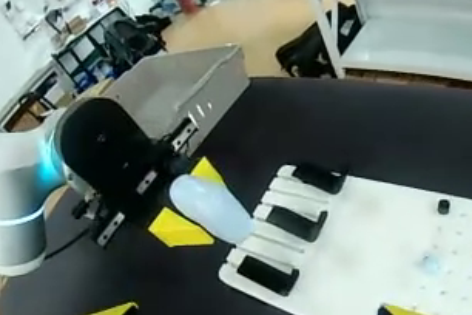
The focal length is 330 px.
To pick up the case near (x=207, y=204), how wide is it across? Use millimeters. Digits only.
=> 28
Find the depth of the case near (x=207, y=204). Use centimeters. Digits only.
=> 18.9
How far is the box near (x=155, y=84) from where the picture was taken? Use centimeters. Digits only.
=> 71.9
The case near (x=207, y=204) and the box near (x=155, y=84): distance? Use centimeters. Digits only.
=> 64.2
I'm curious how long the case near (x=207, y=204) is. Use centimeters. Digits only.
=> 5.7
